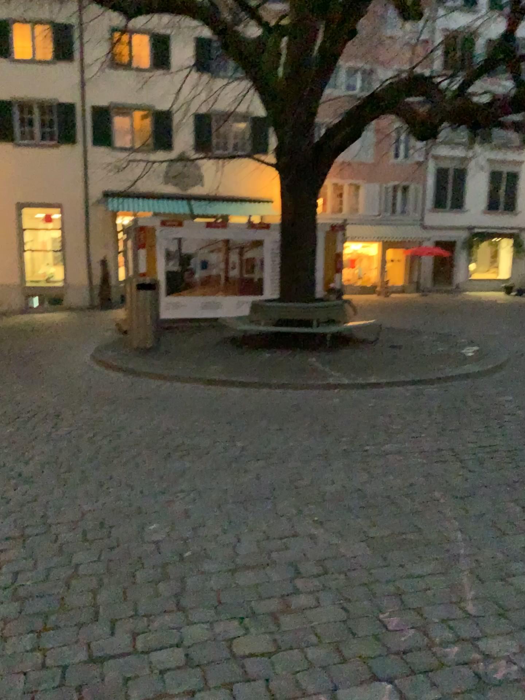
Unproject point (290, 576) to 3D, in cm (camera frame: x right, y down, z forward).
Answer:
(13, 108, 267)

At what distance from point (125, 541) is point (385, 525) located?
1407 mm

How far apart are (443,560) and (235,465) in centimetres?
177

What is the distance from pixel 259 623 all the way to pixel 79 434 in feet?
9.65

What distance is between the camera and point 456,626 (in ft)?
7.60

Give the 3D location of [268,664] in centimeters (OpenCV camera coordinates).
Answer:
(2, 116, 209)

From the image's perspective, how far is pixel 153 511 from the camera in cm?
339

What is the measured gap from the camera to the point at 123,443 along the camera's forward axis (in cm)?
467

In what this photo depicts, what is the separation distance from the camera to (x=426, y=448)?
458 centimetres

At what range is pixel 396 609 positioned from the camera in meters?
2.42

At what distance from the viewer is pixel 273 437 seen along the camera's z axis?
16.1 feet

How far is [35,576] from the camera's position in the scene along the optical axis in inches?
105

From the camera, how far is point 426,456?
4.38 metres

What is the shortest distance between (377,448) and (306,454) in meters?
0.59

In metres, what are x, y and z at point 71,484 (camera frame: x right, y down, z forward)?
(-1.24, 0.92, 3.79)

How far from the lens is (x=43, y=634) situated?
2.25m

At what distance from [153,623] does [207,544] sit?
2.27 ft
